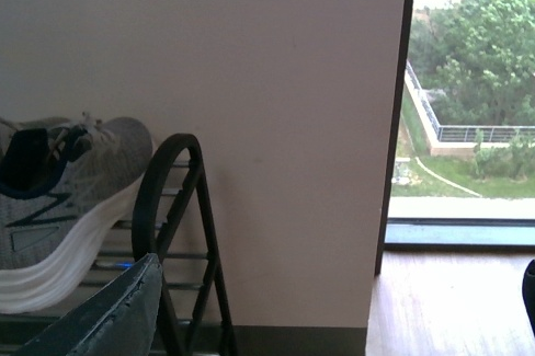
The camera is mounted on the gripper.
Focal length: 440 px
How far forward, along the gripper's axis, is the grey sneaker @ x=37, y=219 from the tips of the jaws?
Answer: 7.5 inches
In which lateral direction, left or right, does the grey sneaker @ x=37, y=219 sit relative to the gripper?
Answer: left
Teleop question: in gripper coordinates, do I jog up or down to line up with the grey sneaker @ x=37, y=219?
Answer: down
